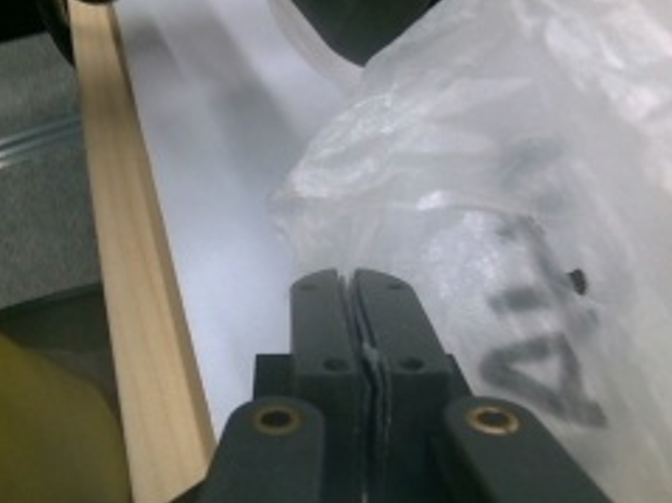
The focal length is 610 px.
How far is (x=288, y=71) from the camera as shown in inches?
9.26

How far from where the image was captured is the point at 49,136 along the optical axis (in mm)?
1358

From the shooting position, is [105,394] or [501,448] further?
[105,394]

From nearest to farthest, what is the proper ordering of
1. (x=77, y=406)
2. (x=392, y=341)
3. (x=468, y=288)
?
1. (x=392, y=341)
2. (x=468, y=288)
3. (x=77, y=406)

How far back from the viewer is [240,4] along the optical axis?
0.878 ft

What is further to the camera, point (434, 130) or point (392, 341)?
point (434, 130)

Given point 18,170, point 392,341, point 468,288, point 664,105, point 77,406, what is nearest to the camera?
point 392,341

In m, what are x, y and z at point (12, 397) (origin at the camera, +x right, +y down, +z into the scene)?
(-0.136, 0.061, 0.244)

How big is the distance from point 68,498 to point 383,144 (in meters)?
0.179

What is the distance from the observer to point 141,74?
0.793ft

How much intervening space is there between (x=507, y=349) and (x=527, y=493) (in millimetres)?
81

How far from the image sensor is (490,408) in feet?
0.235

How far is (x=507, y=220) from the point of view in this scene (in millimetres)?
155

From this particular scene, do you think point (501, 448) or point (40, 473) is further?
point (40, 473)

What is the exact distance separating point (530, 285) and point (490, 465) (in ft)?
0.302

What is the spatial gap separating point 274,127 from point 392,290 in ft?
0.416

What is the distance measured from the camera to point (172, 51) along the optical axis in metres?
0.250

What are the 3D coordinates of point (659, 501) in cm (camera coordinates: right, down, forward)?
(5.9, 4.6, 11.3)

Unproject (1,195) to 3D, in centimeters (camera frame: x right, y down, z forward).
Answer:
(-71.0, -12.0, 125.2)

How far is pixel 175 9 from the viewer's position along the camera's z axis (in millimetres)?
270

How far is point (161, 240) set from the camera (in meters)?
0.193

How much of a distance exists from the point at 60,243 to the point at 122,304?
3.569 feet

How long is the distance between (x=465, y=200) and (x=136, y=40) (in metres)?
0.175
